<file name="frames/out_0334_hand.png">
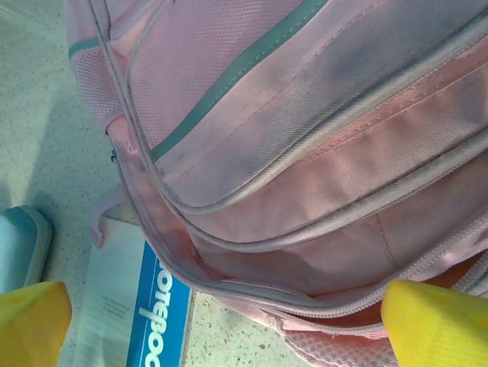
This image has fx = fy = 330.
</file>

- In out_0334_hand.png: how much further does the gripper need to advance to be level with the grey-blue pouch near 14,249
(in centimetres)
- 22.4cm
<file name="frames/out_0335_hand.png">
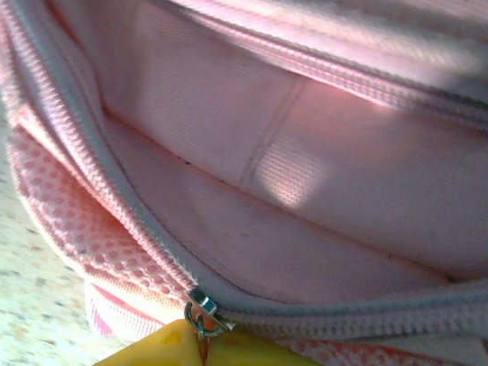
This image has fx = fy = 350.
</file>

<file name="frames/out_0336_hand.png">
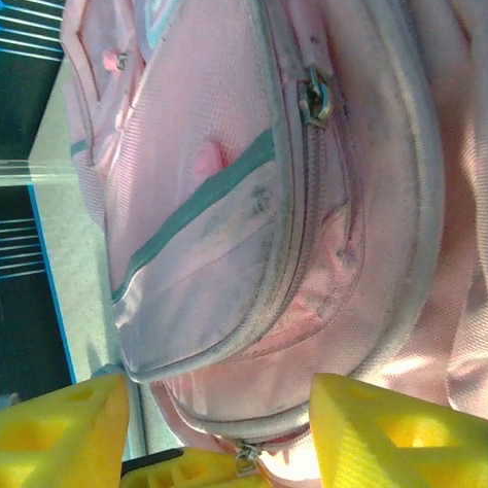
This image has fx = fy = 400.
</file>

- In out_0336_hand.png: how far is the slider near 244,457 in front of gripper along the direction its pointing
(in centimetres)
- 4.1cm
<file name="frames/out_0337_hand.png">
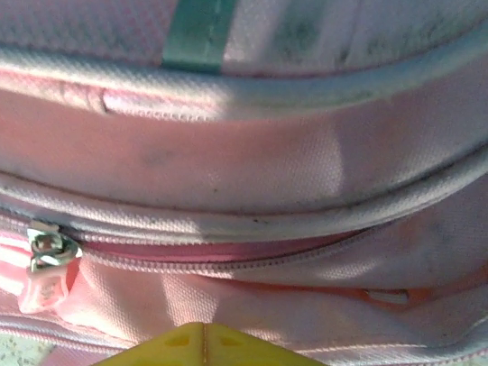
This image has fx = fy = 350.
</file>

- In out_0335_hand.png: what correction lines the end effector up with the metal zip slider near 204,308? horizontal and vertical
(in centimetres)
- 0.0cm left, then 1.3cm up
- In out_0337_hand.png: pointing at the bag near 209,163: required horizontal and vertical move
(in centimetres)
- 0.0cm right, then 4.7cm up
